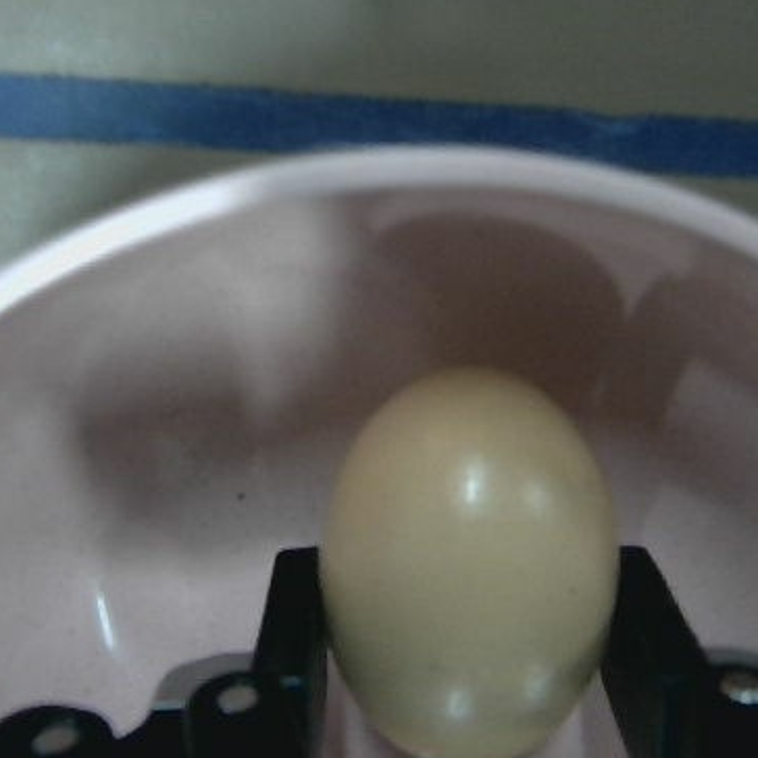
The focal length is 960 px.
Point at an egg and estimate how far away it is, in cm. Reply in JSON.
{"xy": [469, 554], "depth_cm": 13.2}
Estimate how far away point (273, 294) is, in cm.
15.7
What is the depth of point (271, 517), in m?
0.17
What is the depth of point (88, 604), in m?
0.17
